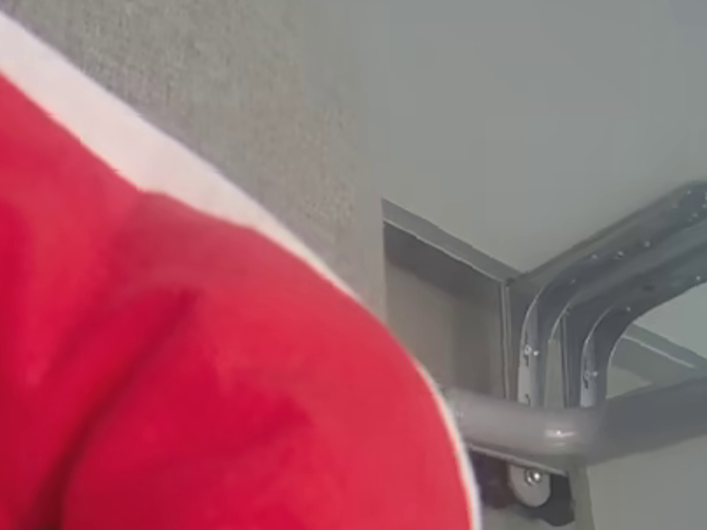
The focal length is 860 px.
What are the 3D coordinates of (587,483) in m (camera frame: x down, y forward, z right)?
(0.181, 0.774, 0.189)

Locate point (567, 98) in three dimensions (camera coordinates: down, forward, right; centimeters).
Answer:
(-10.9, 71.0, 13.9)

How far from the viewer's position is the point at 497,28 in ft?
2.16

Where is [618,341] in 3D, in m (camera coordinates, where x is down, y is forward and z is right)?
(0.079, 0.928, 0.241)

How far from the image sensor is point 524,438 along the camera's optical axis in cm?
75.6

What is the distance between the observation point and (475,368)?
0.86 m

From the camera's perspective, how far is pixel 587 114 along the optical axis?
72.6 centimetres

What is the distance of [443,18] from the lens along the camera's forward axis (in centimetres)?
64.8

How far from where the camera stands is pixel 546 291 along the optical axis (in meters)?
0.88

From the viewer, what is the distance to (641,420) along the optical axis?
2.487 ft

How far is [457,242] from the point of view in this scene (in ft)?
2.77

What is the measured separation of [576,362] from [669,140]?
23.1 centimetres

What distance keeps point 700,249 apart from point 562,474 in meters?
0.21

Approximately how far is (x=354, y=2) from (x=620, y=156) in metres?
0.25

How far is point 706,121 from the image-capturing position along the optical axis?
0.74 metres
